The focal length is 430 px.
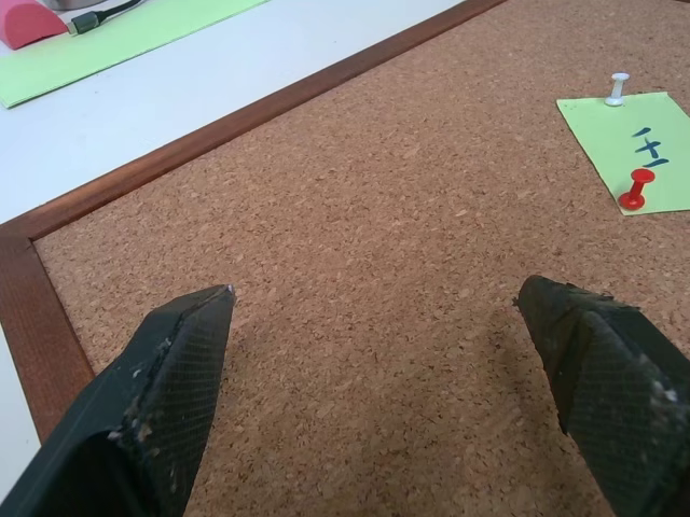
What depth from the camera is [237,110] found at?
22.1 centimetres

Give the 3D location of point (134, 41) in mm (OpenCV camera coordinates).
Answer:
(-161, -168, 321)

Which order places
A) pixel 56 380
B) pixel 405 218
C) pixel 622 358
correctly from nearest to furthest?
pixel 622 358 → pixel 56 380 → pixel 405 218

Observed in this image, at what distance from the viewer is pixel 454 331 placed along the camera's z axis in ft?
0.418

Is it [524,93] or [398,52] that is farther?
[398,52]

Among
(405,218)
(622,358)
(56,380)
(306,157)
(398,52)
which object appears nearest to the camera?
(622,358)

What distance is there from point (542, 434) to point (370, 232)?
0.085 metres

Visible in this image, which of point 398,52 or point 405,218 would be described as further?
point 398,52

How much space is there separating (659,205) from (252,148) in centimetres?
16.7

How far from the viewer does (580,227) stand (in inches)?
5.83

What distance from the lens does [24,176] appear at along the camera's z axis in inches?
8.39

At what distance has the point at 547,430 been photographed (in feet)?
0.350

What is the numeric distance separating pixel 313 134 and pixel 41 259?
0.126 meters

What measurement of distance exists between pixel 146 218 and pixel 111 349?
61 mm

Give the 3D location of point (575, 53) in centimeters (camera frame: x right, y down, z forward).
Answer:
(12.5, -11.3, 22.8)

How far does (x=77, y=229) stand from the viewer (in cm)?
17.5

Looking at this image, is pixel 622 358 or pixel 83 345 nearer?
pixel 622 358

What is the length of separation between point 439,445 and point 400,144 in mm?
129

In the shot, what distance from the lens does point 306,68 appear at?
0.261 meters

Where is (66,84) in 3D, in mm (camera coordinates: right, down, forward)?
(-188, -120, 283)

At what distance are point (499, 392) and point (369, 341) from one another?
3.9 centimetres

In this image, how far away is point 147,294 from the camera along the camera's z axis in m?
0.149

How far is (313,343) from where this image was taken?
129 mm
